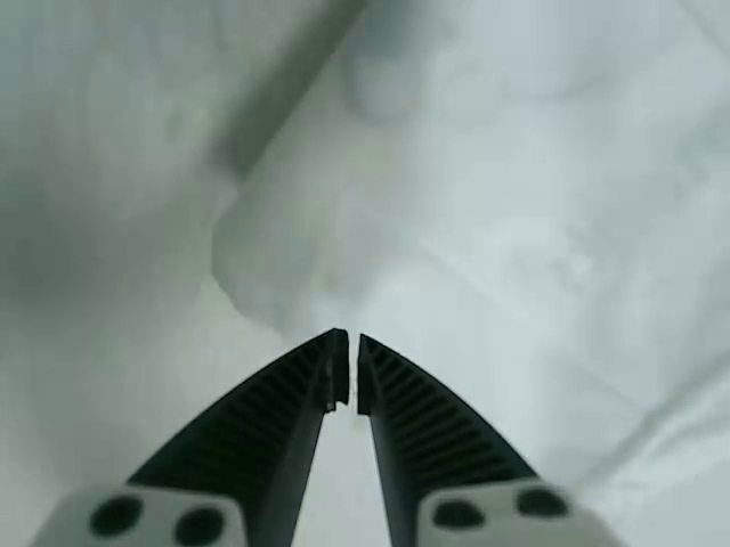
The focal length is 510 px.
measured depth of the spot at pixel (73,512): 0.072 m.
the spot at pixel (244,489) distance from viewpoint: 0.081 m.
camera depth of the spot at pixel (666,499): 0.207 m.
the spot at pixel (240,310) camera range: 0.180 m.
the spot at pixel (347,221) distance from lens: 0.168 m.
the spot at pixel (170,332) depth from viewpoint: 0.183 m.
lens-to-spot at pixel (590,486) distance: 0.205 m.
